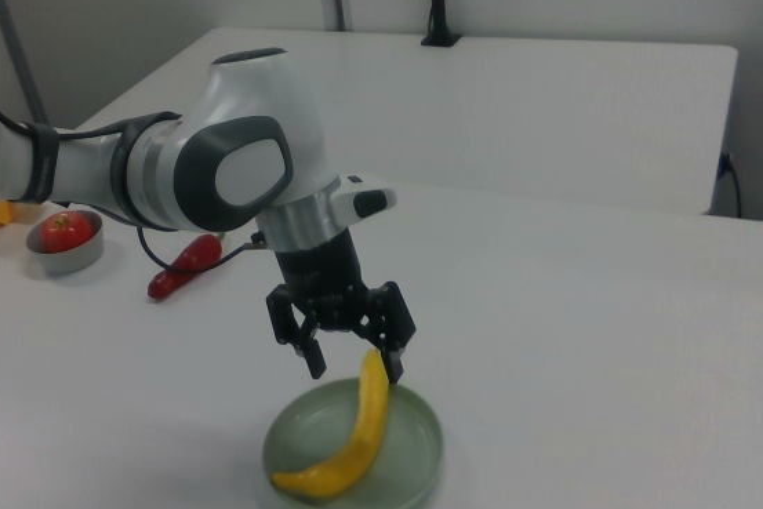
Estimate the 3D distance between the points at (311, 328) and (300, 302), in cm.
2.8
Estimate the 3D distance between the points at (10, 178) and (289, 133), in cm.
22.7
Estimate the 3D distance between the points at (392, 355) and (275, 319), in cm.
12.7
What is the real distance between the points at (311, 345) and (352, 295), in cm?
10.2
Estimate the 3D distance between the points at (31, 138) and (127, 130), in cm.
8.7
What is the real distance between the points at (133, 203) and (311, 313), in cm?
21.2
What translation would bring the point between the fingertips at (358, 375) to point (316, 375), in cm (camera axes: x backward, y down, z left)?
-1.5, 0.3, 4.2
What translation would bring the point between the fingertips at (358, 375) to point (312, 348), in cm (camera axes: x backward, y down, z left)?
-1.2, -2.6, 4.6
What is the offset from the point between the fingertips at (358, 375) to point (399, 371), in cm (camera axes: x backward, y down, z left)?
3.9, -1.2, -3.8
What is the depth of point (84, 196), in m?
0.718
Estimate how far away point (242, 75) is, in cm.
69.1
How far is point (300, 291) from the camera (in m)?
0.782
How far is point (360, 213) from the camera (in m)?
0.765
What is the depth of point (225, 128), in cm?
66.8
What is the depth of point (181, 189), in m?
0.652
